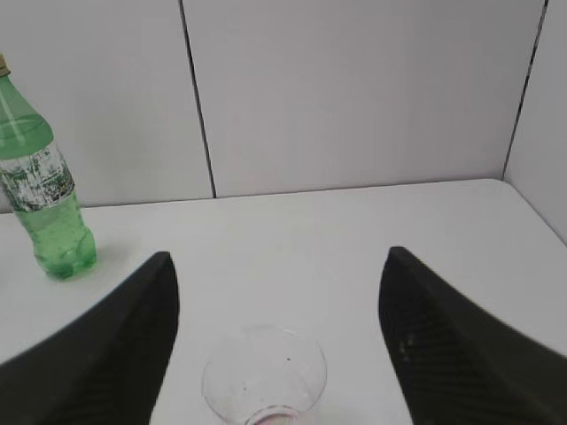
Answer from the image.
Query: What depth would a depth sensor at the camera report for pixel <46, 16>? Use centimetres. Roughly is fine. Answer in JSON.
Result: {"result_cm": 45}
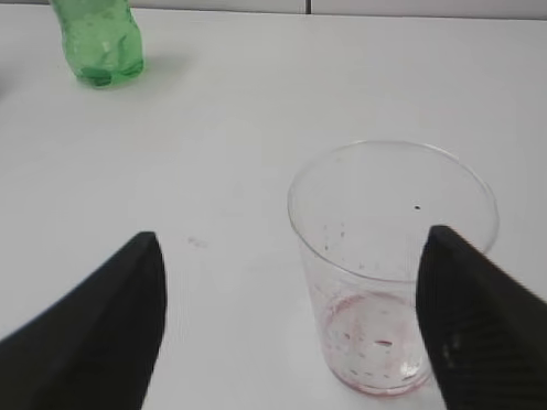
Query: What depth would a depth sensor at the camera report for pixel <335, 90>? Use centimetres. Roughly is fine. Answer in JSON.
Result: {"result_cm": 40}
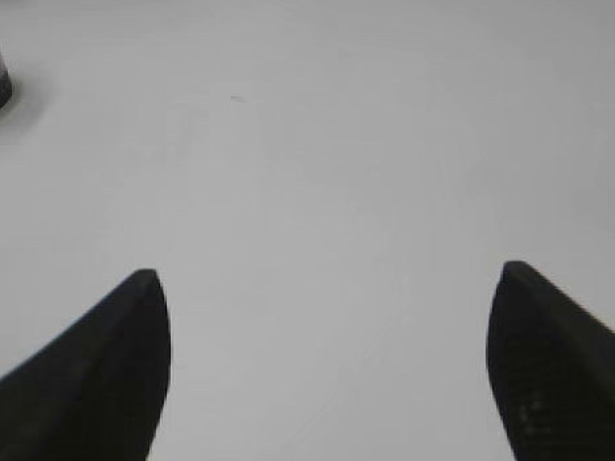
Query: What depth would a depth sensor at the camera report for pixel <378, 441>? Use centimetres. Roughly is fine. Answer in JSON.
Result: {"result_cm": 32}
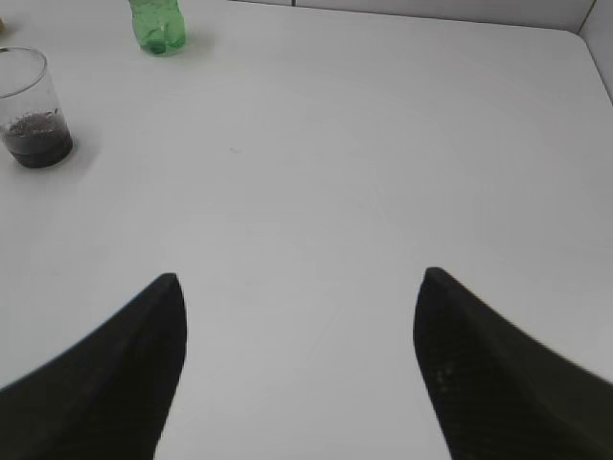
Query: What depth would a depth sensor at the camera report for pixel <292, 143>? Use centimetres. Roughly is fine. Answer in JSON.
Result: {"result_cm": 47}
